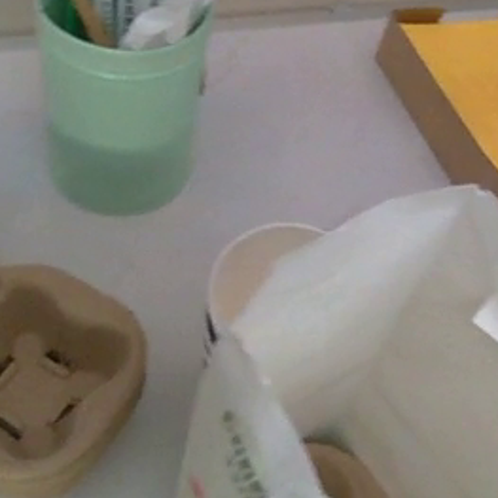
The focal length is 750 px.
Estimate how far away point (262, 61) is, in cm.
67.3
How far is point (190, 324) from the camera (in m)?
0.495
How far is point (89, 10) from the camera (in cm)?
46.1
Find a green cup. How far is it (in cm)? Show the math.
Position in the image: (118, 103)
Edge pixels: (46, 87), (196, 108)
Size in pixels = √((196 − 46)² + (108 − 87)²) = 151 px
True size ≈ 9.4 cm
Distance = focal length × true size ÷ size in pixels = 750 × 9.4 ÷ 151 = 46.7 cm
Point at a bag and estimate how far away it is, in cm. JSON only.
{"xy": [426, 339], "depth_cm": 31.9}
